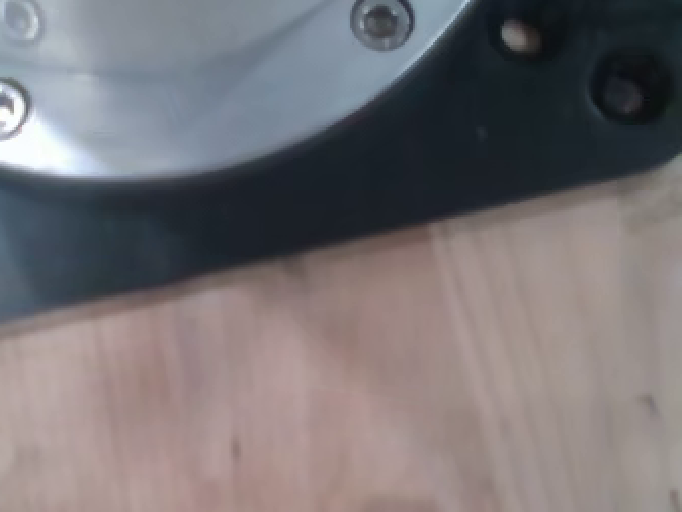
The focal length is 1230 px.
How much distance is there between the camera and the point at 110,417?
0.178m

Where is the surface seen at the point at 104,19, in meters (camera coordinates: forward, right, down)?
(0.119, -0.023, -0.023)

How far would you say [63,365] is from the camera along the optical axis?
0.587 feet

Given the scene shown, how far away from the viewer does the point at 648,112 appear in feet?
0.606

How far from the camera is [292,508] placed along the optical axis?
0.583 ft

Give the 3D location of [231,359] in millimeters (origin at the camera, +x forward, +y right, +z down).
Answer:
(180, -16, 15)

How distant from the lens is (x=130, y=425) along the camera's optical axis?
0.584 ft

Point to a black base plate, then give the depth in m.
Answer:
(253,213), 0.167 m

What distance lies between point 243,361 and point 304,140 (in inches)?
1.42

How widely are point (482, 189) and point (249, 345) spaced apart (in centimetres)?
4.1

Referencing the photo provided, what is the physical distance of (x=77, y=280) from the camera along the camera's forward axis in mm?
176

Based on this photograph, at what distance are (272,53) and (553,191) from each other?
5.6 centimetres

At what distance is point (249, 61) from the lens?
0.143m

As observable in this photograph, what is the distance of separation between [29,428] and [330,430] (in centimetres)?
4.4

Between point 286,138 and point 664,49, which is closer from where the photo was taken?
point 286,138

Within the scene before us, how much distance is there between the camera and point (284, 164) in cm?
16.9

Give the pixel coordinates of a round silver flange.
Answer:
(173, 43)
